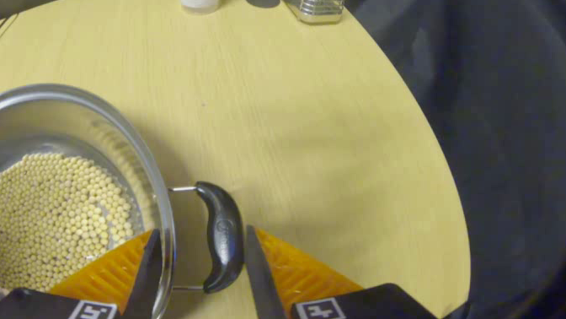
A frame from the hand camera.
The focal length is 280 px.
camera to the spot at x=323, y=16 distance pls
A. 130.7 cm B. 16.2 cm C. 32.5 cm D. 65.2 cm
C.
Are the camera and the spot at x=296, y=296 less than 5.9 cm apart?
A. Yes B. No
B.
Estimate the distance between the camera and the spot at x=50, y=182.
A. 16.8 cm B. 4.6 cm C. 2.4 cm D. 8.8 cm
A.
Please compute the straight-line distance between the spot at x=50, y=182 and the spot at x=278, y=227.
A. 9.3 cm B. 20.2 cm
B.
